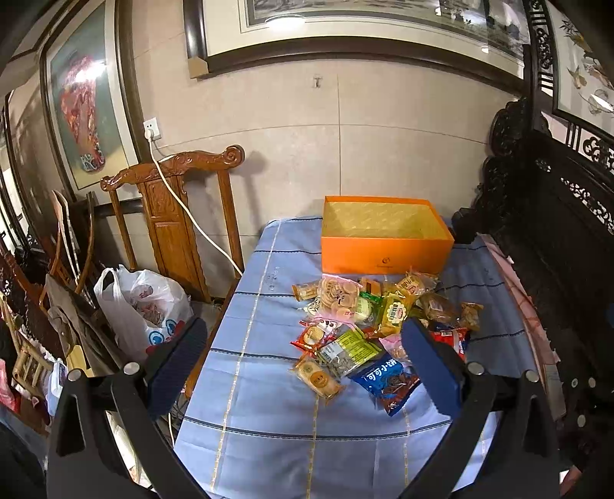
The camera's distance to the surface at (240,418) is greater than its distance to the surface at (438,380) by 25.9 cm.
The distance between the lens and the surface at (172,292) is 69.8 cm.
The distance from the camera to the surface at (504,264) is 53.3 cm.
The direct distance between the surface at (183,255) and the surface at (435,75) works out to 98.9 cm.
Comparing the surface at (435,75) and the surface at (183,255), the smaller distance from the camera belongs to the surface at (435,75).
